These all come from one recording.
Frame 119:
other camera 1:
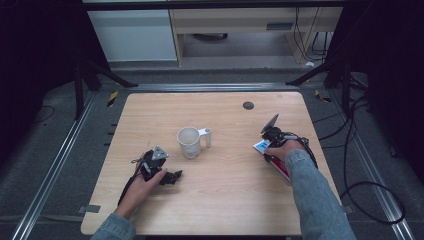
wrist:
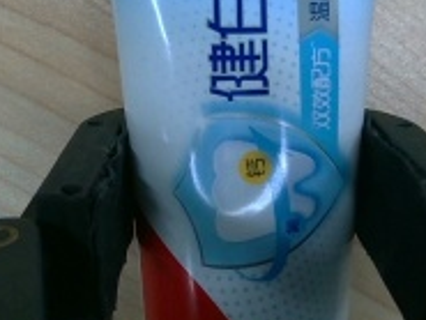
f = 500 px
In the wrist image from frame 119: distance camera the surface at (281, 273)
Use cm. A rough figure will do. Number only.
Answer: 8
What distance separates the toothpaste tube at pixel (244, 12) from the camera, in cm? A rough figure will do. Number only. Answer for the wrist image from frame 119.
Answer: 8
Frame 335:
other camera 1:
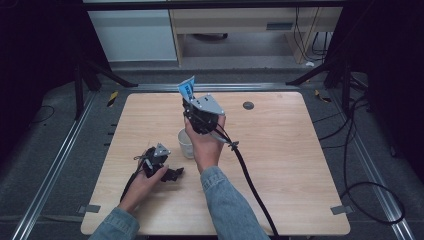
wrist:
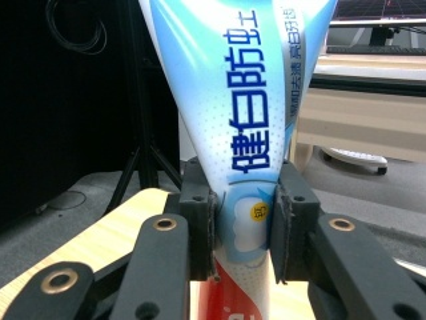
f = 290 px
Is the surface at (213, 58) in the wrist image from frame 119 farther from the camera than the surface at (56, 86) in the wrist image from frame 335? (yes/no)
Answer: No.
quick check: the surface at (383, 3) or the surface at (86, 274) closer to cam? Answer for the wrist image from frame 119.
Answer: surface at (86, 274)
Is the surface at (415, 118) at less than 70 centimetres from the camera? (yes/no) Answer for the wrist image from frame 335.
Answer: No.
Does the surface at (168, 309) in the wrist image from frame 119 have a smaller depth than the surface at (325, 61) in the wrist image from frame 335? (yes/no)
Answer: Yes.
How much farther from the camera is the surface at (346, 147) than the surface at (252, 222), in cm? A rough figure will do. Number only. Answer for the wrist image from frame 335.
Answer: 128
